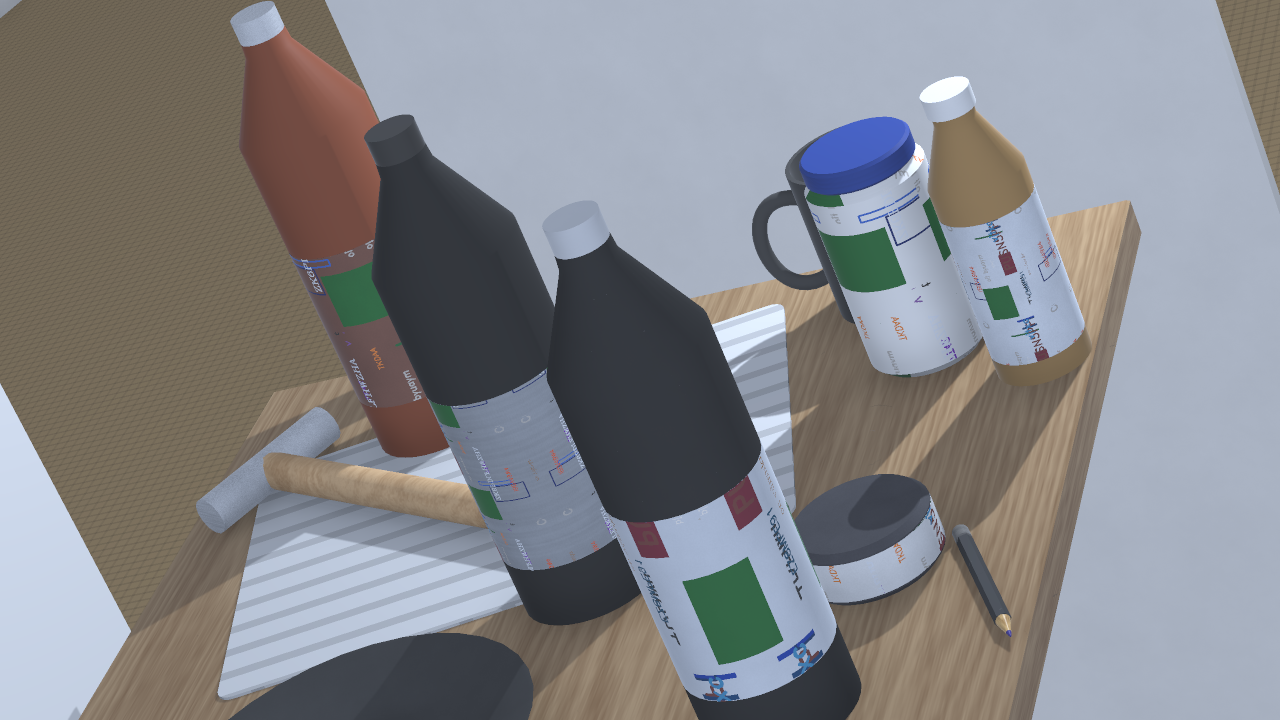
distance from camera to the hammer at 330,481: 2.3 m
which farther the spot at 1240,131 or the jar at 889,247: the spot at 1240,131
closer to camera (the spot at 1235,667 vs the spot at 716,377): the spot at 716,377
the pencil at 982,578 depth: 1.9 m
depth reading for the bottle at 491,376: 1.9 m
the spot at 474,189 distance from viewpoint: 1.9 m
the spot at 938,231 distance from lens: 2.1 m
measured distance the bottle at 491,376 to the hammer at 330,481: 0.3 m
